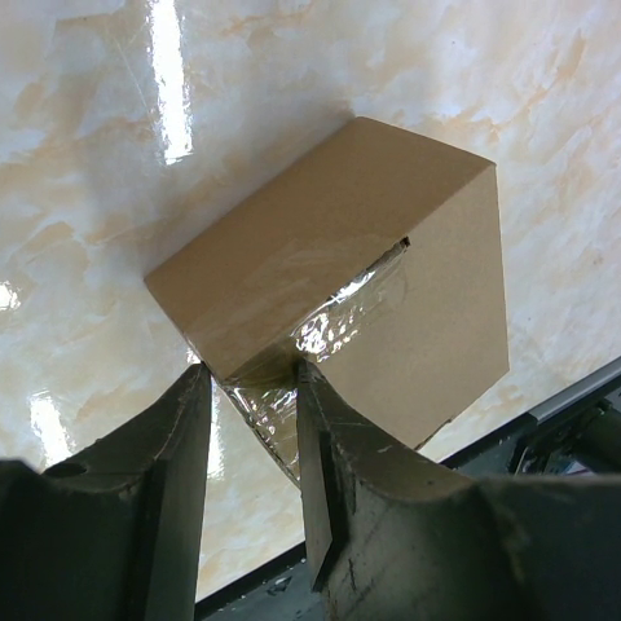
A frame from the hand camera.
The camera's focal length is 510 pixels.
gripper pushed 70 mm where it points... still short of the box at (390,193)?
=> No.
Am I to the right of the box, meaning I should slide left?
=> No.
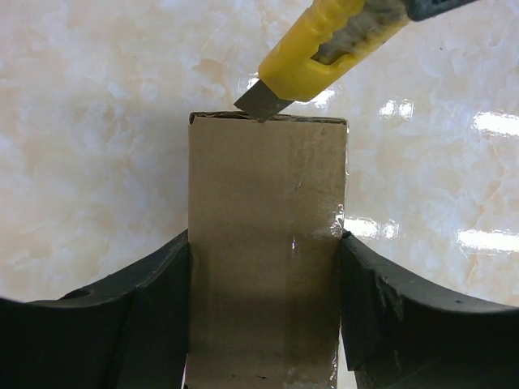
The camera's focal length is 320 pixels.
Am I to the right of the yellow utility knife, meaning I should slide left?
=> No.
